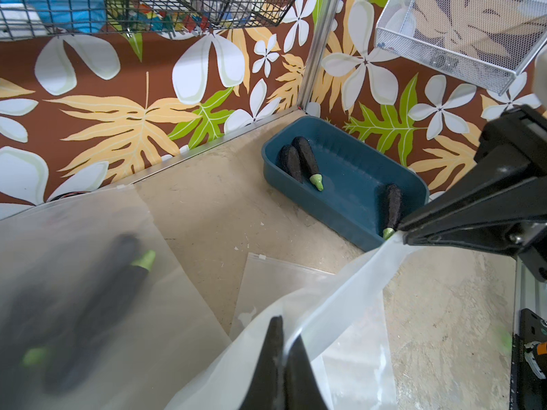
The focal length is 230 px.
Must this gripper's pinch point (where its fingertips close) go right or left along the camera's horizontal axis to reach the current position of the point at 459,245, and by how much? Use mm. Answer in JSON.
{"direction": "right", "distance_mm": 128}

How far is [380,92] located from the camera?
63.8cm

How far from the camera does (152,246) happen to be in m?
0.36

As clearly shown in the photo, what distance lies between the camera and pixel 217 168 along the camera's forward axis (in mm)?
525

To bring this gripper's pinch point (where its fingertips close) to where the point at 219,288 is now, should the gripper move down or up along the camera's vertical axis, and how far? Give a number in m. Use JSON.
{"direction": "down", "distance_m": 0.074}

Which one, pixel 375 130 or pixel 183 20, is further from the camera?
pixel 375 130

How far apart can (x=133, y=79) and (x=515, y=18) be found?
2.314 feet

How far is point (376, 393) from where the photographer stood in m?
0.32

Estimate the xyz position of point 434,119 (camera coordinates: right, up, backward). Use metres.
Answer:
(0.420, 0.209, -0.577)

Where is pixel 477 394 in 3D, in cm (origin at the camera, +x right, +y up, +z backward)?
(31.6, -27.5, -34.3)

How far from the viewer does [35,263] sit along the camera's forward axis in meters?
0.31

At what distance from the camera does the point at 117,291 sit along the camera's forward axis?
0.31 metres

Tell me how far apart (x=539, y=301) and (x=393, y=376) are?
41.9 cm

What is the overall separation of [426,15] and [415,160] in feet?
1.08

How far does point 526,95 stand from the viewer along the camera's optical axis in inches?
17.42

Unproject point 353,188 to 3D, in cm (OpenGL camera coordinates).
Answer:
(20.3, 3.9, -57.0)

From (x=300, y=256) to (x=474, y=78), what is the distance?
442 mm

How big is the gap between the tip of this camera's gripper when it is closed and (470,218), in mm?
132

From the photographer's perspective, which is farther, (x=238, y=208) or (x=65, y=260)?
(x=238, y=208)

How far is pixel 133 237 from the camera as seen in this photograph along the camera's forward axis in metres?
0.36

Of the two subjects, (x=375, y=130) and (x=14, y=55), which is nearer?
(x=14, y=55)

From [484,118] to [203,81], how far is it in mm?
639

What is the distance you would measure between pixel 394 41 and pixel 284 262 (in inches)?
18.91

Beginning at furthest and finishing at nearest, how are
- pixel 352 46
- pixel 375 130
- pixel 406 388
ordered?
pixel 375 130, pixel 352 46, pixel 406 388

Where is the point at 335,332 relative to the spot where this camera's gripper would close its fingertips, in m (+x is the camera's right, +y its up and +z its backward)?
(0.025, -0.009, -0.015)

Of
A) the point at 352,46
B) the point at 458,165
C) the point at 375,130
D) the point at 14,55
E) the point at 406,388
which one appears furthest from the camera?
the point at 375,130

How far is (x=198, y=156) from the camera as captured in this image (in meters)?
0.54
